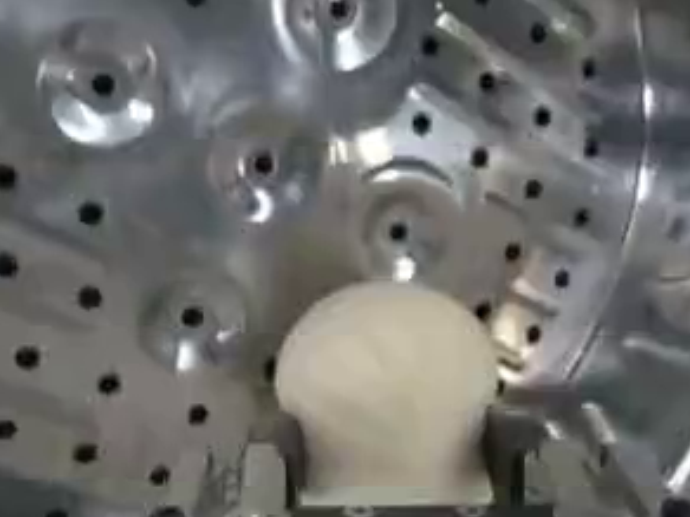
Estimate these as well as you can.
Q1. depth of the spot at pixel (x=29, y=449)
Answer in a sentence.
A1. The camera is 22.9 centimeters from the spot at pixel (x=29, y=449).

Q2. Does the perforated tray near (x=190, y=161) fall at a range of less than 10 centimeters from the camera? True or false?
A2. False.

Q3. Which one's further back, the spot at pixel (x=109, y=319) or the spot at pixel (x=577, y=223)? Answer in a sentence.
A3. I'd go with the spot at pixel (x=577, y=223).

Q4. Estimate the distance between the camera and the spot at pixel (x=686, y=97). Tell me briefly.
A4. Close to 25.2 centimeters.

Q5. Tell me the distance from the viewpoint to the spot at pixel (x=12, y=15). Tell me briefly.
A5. Close to 20.1 centimeters.

